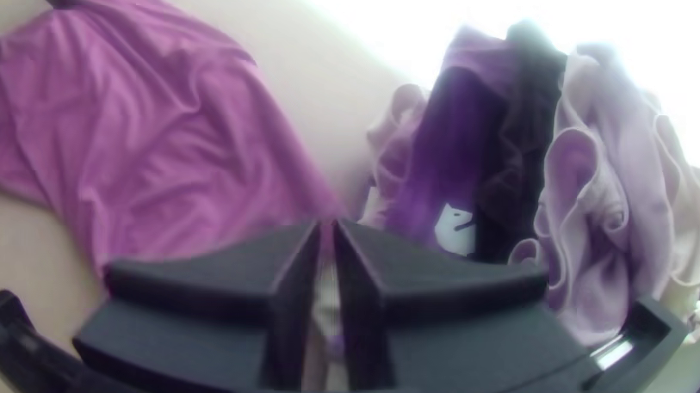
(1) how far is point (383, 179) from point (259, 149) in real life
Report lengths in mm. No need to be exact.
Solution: 86
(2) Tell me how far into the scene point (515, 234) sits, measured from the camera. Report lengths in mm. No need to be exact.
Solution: 118
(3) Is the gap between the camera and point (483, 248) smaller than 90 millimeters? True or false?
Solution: False.
